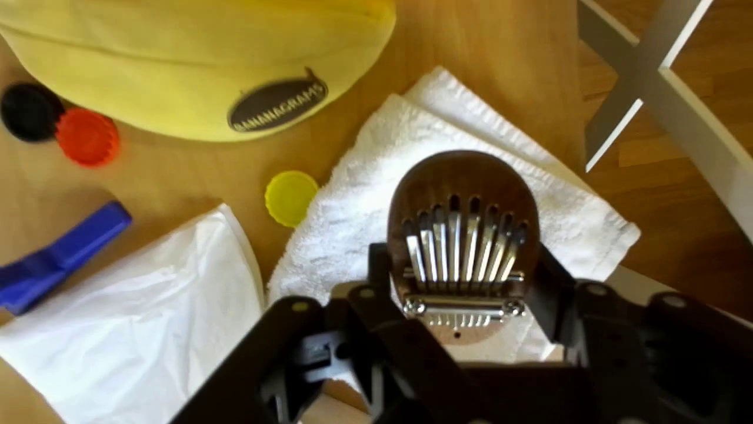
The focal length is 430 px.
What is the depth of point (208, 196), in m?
0.25
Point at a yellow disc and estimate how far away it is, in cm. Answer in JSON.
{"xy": [290, 198], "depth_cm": 24.4}
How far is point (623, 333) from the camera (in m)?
0.10
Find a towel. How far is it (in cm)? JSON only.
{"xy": [329, 247], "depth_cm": 23.2}
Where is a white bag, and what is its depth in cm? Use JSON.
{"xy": [159, 330], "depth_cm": 26.0}
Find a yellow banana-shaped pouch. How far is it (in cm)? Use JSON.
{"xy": [194, 70], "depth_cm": 19.2}
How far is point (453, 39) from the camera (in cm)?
22.5
